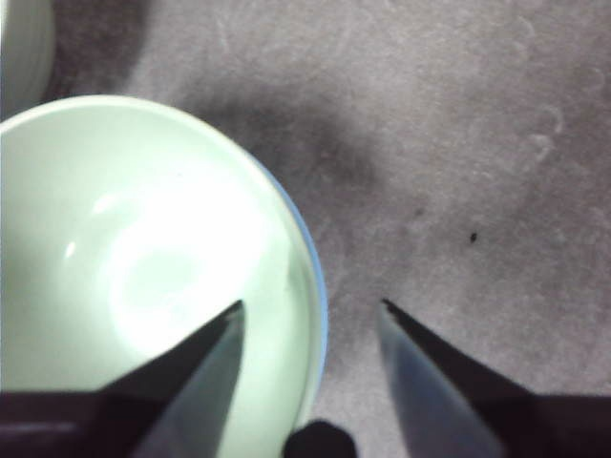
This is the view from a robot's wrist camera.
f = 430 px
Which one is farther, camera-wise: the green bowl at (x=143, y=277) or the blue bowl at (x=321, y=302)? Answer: The green bowl
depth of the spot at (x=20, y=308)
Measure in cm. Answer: Approximately 17.0 cm
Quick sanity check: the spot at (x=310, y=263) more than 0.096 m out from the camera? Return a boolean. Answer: True
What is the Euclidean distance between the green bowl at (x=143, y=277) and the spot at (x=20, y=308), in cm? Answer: Approximately 4.6 cm
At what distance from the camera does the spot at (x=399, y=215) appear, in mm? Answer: Approximately 185 mm
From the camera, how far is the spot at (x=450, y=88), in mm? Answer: Approximately 182 mm
